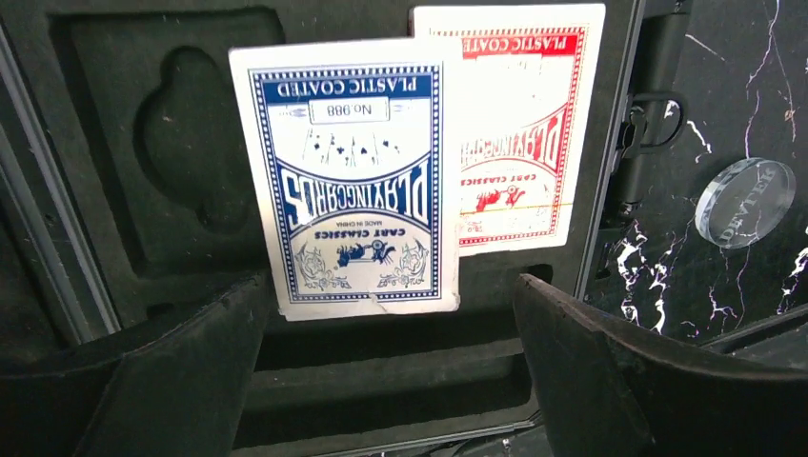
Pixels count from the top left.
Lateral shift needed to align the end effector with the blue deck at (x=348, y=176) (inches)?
0.5 in to the left.
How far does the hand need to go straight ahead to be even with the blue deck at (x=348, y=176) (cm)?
Around 1.4 cm.
